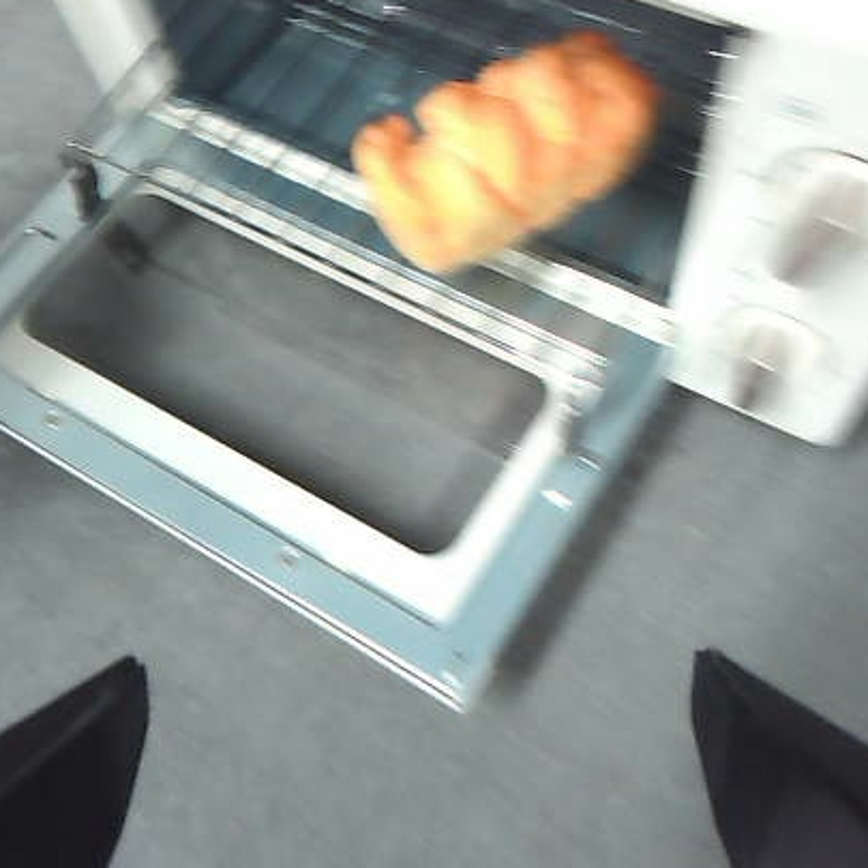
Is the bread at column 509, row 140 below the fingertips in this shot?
no
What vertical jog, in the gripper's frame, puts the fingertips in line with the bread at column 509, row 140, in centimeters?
5.2 up
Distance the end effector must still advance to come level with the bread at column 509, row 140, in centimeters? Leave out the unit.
25.0
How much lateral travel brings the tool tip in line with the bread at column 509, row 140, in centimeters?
3.1 right
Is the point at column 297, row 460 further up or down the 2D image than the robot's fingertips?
up
